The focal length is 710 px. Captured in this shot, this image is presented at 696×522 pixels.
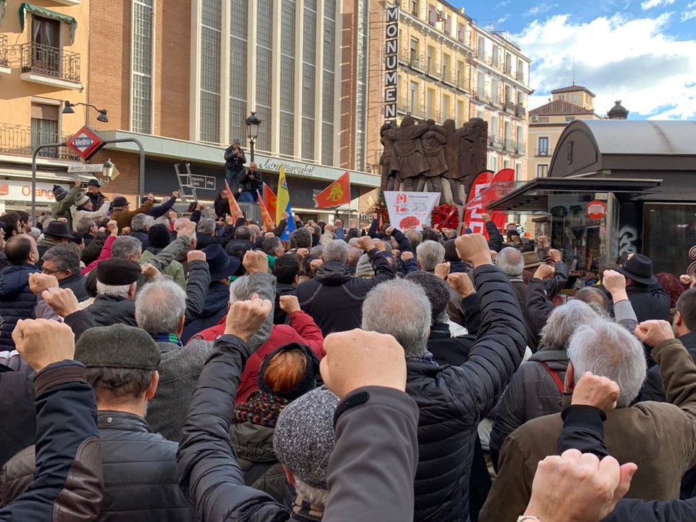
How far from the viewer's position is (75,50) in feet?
80.6

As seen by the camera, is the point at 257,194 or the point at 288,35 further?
the point at 288,35

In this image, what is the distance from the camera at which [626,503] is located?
6.23 ft

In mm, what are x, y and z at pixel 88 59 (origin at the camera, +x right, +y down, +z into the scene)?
(-9144, -7079, 25000)

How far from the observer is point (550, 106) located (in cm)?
7271

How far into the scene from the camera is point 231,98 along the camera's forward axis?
3076cm

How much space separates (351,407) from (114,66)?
27.1 meters

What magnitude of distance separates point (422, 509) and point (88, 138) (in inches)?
619

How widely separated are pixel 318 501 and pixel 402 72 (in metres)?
45.6

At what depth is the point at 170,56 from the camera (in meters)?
28.3

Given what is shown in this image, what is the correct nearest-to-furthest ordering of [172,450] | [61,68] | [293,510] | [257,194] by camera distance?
[293,510]
[172,450]
[257,194]
[61,68]

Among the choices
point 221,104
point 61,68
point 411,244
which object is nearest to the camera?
point 411,244

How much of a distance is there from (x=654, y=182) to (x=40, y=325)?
852 cm

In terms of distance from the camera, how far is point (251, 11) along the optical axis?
31.3 meters

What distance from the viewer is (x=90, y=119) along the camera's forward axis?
25.0 meters

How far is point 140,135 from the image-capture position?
2613 cm

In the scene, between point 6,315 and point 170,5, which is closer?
point 6,315

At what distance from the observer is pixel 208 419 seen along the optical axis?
2.15 meters

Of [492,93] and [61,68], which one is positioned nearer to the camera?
[61,68]

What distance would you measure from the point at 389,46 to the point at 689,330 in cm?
3776

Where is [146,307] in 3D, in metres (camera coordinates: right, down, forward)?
(-1.03, 0.24, 3.65)

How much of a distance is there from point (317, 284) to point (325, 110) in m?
32.2

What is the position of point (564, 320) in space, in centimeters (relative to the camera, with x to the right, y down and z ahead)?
(104, 28, 339)
